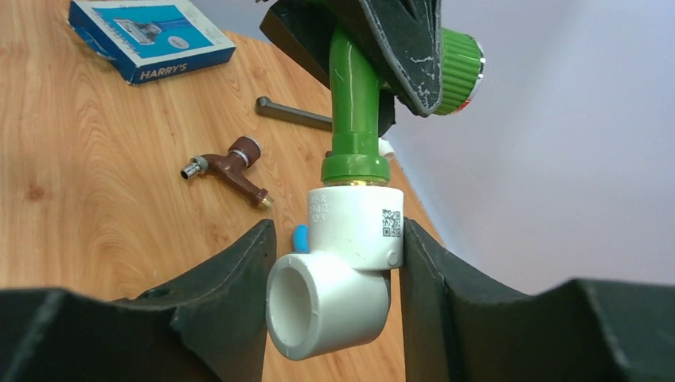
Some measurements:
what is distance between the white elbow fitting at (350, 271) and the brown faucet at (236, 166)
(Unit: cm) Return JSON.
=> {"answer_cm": 34.7}
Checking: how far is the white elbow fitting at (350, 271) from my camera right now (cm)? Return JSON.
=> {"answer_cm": 11.5}
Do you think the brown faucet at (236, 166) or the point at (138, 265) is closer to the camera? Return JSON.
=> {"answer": "point at (138, 265)"}
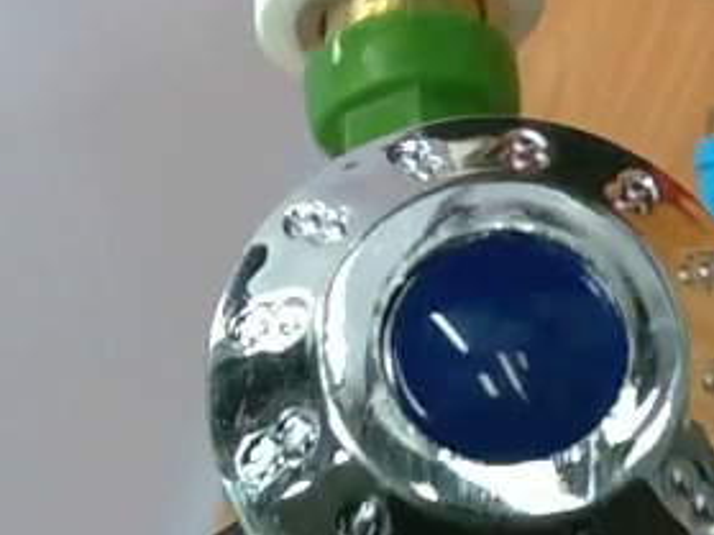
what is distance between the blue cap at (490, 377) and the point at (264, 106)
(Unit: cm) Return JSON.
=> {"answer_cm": 60.4}
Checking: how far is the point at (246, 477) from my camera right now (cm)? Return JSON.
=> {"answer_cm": 8.0}
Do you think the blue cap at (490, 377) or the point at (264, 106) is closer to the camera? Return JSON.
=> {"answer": "blue cap at (490, 377)"}
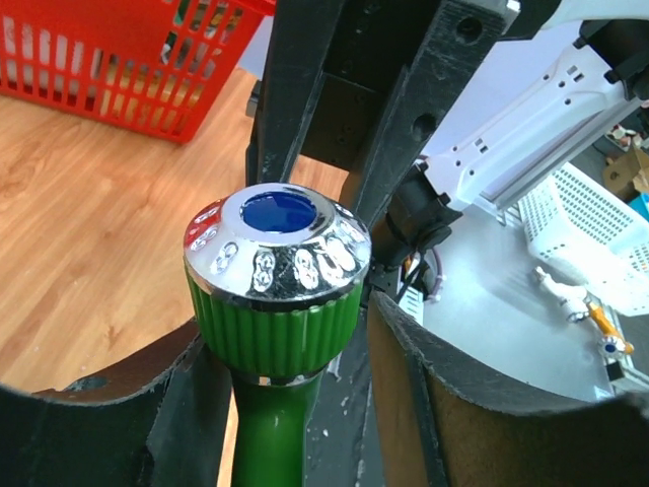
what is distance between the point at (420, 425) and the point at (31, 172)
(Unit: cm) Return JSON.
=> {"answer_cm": 49.0}
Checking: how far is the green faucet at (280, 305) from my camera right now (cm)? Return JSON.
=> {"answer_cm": 8.8}
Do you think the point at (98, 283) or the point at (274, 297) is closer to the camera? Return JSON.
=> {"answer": "point at (274, 297)"}
